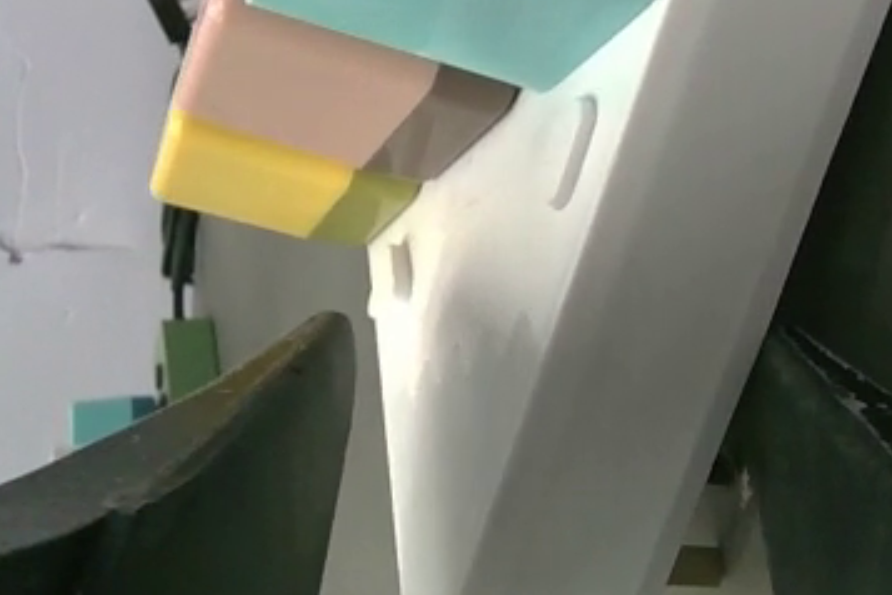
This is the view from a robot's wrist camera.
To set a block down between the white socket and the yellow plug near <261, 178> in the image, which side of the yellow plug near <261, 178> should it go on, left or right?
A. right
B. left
A
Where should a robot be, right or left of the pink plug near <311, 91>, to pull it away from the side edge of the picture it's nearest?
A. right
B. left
A
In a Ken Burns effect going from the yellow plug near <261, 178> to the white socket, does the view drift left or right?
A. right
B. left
A
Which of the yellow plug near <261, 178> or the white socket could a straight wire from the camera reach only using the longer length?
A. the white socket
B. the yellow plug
B
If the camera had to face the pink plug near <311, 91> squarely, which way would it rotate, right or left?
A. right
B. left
B
